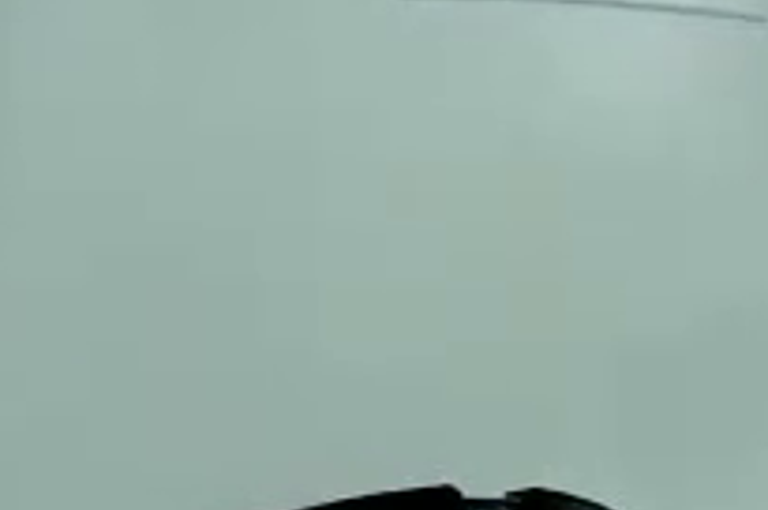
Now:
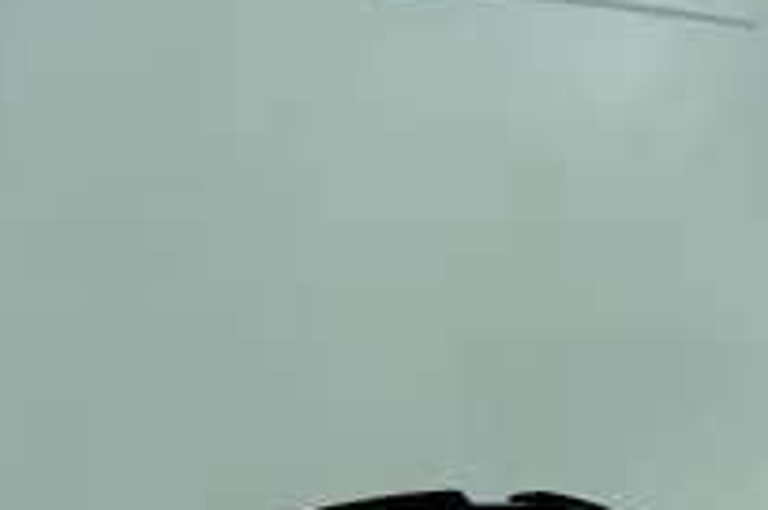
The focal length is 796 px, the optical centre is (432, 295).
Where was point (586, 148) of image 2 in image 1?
[596, 148]
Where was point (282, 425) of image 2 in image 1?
[294, 434]
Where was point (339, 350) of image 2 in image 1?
[350, 357]
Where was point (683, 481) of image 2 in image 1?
[700, 478]
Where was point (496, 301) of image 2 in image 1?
[508, 304]
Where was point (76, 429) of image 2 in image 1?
[90, 443]
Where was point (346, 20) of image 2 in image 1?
[354, 30]
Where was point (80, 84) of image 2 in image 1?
[90, 103]
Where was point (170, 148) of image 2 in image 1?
[180, 163]
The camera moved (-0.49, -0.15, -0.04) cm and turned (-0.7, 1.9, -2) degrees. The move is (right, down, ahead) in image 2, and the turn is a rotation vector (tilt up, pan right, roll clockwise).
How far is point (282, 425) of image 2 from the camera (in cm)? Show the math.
Match in image 1: (294, 434)
Lens distortion: small
With the camera's turn undone = (294, 434) rotated by (0.7, -1.9, 2) degrees = (262, 419)
Parallax in x = 262 - 282 = -20 px
Pixels from centre = 262 - 432 = -170 px
Depth = (focal length × move right - pixels from centre × move ahead) / parallax = (796 × (-0.49) - (-170) × (-0.04)) / (-20) = (-390.04 - 6.8) / (-20) = -396.84 / (-20) = 19.8 cm
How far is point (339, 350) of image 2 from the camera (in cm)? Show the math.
Match in image 1: (350, 357)
Lens distortion: small
With the camera's turn undone = (350, 357) rotated by (0.7, -1.9, 2) degrees = (321, 344)
Parallax in x = 321 - 339 = -18 px
Pixels from centre = 321 - 432 = -111 px
Depth = (focal length × move right - pixels from centre × move ahead) / parallax = (796 × (-0.49) - (-111) × (-0.04)) / (-18) = (-390.04 - 4.44) / (-18) = -394.48 / (-18) = 21.9 cm
